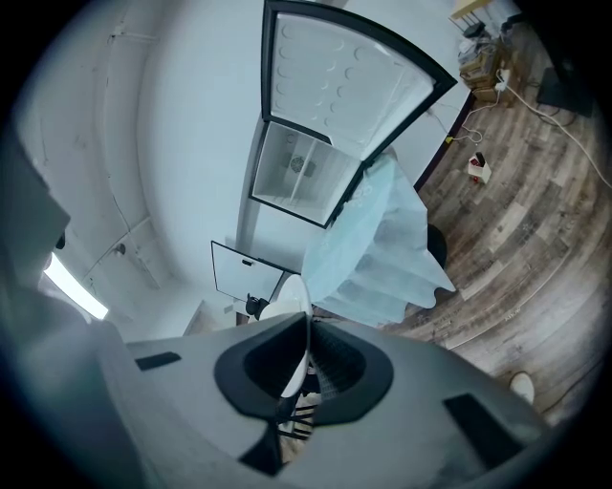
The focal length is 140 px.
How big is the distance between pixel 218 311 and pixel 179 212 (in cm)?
231.0

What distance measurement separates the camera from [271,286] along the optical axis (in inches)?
68.76

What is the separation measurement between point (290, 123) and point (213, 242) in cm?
140.9

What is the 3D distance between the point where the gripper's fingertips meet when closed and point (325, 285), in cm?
47.2

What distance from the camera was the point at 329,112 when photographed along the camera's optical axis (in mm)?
347

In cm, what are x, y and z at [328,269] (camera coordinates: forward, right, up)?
(59.0, 9.4, -11.0)

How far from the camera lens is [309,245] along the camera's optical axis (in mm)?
1118

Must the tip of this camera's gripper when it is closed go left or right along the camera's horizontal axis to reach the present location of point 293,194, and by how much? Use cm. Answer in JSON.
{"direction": "left", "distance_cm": 6.0}

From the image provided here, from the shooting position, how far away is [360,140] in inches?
16.08

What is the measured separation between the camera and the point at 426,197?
92.1cm

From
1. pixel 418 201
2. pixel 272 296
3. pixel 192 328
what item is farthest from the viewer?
pixel 192 328

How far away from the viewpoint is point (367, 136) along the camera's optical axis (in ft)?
1.247

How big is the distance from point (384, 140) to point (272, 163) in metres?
0.575

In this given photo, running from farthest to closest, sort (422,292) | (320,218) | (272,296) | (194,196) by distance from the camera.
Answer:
1. (272,296)
2. (194,196)
3. (320,218)
4. (422,292)

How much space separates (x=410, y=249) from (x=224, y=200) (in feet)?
4.845

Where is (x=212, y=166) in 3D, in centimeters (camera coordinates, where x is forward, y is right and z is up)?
(105.5, -82.3, 68.0)

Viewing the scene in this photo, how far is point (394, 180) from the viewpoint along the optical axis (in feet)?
1.180

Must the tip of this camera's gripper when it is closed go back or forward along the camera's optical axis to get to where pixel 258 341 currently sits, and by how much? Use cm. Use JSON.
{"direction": "back", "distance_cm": 4.6}

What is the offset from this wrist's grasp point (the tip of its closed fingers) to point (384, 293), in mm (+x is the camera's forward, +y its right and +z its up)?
(333, 275, -118)

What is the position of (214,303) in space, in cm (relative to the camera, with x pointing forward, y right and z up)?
(262.5, -193.0, -126.8)

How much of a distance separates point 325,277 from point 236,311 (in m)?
2.960

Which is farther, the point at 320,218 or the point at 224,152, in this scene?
the point at 224,152

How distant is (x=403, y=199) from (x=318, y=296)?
463 mm

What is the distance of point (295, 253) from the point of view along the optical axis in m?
1.708

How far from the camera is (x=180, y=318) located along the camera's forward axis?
81.53 inches

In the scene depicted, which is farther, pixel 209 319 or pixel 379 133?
pixel 209 319

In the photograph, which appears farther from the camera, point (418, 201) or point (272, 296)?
point (272, 296)
